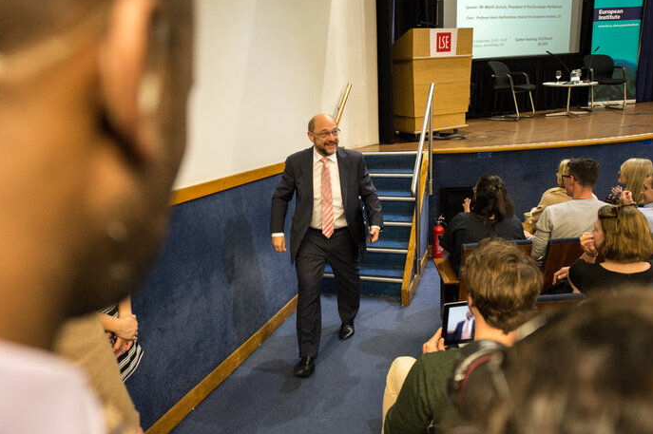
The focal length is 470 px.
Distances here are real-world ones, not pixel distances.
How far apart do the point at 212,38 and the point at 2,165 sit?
287cm

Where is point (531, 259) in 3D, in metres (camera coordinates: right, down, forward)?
(0.76, 0.16, 1.73)

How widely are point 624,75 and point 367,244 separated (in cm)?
744

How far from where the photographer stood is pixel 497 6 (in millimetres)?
8561

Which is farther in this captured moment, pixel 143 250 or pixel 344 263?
pixel 344 263

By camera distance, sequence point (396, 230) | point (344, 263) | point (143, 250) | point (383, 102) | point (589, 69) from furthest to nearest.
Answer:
1. point (589, 69)
2. point (383, 102)
3. point (396, 230)
4. point (344, 263)
5. point (143, 250)

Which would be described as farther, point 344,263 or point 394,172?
point 394,172

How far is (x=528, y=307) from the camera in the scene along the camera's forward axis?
1.60 meters

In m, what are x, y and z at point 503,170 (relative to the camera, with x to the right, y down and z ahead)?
(2.19, -0.58, 5.76)

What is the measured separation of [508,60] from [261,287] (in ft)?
25.2

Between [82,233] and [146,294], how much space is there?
235cm

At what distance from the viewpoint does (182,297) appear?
273 cm

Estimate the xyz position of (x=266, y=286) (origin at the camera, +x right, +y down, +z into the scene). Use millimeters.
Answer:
(-472, 548, 3684)

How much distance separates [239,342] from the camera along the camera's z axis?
333 centimetres

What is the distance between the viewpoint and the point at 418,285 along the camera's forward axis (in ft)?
14.8

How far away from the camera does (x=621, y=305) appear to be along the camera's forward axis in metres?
0.33

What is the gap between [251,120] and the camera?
336 cm

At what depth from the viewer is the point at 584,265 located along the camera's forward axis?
7.90 ft

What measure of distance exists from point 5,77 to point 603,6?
37.9ft

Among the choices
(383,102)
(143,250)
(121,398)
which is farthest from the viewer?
(383,102)

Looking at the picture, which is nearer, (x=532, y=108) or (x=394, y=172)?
(x=394, y=172)

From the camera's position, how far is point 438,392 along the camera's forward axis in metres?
1.51

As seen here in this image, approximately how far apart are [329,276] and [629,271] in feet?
8.64
